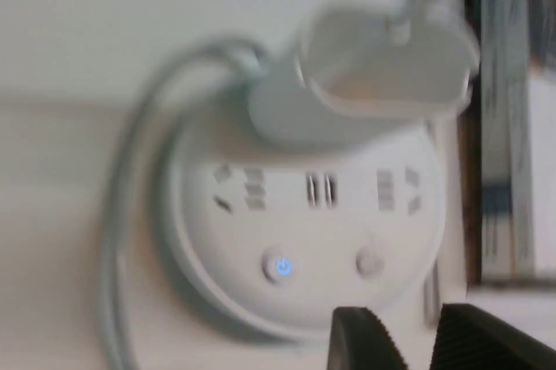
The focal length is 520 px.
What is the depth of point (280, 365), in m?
0.265
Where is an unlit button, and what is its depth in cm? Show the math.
Position in the image: (367, 263)
Opposite edges: (357, 253), (378, 273)
Size in the image = √((378 - 357)² + (273 - 253)²) = 29 px
Real size ≈ 1.4 cm
Distance from the camera = focal length · real size / size in the image = 520 · 1.4 / 29 = 25.1 cm
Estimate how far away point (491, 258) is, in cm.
28.8
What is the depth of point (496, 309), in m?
0.296
